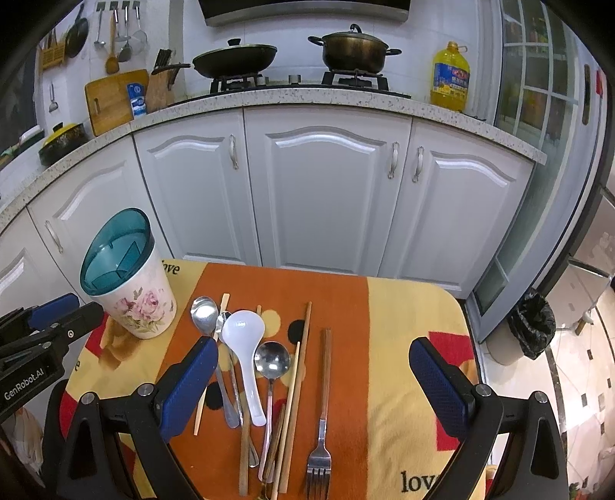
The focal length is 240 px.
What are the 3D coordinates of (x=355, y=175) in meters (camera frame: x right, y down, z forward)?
(0.127, -0.270, 0.608)

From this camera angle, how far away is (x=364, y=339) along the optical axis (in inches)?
11.15

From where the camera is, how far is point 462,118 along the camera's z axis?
403 millimetres

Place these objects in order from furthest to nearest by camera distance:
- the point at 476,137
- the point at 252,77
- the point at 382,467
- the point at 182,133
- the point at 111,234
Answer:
the point at 252,77 → the point at 182,133 → the point at 476,137 → the point at 111,234 → the point at 382,467

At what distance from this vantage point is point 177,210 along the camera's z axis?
78.4 cm

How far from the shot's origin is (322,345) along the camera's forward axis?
0.909 ft

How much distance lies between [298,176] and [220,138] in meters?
0.259

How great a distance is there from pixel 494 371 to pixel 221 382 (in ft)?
3.342

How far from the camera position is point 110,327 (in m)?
0.276

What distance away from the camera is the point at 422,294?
1.088 feet

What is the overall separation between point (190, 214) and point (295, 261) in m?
0.440

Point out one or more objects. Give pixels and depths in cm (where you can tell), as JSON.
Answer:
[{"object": "wok", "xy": [235, 58]}, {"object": "wooden-handled fork", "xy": [325, 404], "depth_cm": 22.0}, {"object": "black-bagged bin", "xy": [532, 327]}, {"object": "white ceramic spoon", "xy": [244, 339], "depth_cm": 26.7}, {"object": "floral utensil holder", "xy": [135, 304], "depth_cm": 22.0}, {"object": "steel ladle spoon", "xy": [272, 360], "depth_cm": 24.3}]

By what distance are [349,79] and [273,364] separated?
2.900 ft

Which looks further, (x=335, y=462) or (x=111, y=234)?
(x=111, y=234)

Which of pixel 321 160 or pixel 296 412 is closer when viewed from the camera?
pixel 296 412

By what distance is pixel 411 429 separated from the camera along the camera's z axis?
7.77 inches

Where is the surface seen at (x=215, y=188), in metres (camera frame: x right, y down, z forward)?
(-0.308, -0.277, 0.698)

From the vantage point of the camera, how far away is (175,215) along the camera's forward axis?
800 millimetres
